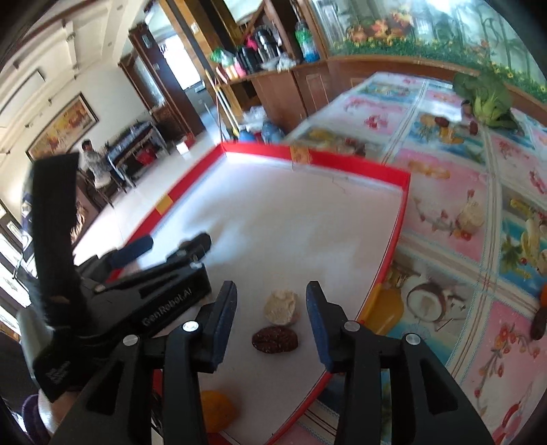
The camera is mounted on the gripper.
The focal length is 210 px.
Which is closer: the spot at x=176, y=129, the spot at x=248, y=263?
The spot at x=248, y=263.
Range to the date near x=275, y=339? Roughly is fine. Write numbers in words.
Twelve centimetres.
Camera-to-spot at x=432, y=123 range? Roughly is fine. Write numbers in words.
Twenty-three centimetres.
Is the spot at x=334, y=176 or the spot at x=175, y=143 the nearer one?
The spot at x=334, y=176.
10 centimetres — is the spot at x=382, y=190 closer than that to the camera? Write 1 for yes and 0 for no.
0
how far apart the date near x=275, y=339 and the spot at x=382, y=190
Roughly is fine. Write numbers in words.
Sixteen centimetres.
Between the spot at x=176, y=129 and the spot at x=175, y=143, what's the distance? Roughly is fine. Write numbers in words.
Twenty-nine centimetres.
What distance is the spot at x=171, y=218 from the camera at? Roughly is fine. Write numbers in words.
Twenty-six centimetres.
